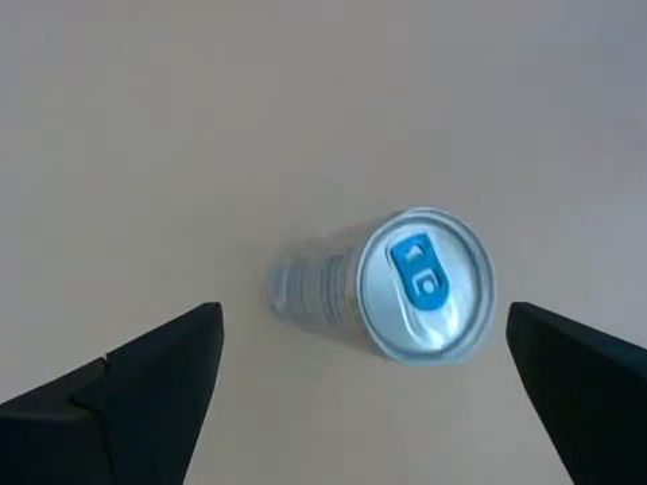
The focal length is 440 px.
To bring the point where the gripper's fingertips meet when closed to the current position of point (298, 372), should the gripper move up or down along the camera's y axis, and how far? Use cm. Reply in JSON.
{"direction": "down", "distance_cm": 6.5}

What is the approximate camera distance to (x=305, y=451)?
0.944 feet

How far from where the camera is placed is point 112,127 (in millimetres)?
245

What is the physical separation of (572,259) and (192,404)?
34.9cm

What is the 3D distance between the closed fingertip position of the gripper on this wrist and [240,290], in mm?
168

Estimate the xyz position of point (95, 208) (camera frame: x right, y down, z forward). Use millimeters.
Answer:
(-127, -19, 241)

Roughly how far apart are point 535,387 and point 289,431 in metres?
0.222

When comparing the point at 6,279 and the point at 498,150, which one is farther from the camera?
the point at 498,150

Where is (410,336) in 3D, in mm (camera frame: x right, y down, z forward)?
(27, 30, 138)

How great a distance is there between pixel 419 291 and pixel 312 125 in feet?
0.569

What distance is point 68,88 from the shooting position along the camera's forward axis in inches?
9.38

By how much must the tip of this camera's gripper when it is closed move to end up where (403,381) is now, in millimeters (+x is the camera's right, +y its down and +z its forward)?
(47, 79, 201)

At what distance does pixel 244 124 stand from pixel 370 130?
0.084 m

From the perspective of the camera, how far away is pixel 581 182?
35.7 cm

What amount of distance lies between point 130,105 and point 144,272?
0.095 m

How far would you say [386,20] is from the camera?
0.301 meters

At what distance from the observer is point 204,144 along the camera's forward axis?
260 mm

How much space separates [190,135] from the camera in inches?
10.16

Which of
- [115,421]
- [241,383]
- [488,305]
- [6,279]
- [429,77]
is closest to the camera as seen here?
[115,421]

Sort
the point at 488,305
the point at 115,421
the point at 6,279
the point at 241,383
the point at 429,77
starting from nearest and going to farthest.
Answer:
the point at 115,421 → the point at 488,305 → the point at 6,279 → the point at 241,383 → the point at 429,77

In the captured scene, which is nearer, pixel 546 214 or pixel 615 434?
pixel 615 434

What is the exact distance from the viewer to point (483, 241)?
0.323 meters

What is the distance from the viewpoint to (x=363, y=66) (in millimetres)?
294

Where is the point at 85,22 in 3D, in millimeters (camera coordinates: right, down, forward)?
(-132, -122, 242)

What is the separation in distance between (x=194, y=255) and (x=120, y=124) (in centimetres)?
8.4

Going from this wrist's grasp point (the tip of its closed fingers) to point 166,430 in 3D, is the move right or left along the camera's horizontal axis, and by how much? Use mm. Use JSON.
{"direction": "left", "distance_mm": 39}

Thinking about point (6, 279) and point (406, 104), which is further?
point (406, 104)
